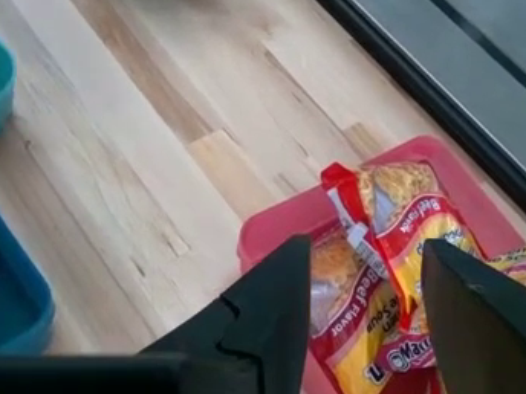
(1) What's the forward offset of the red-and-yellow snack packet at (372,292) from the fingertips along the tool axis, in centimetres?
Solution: 18.3
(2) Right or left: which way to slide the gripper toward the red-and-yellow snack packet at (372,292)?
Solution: right
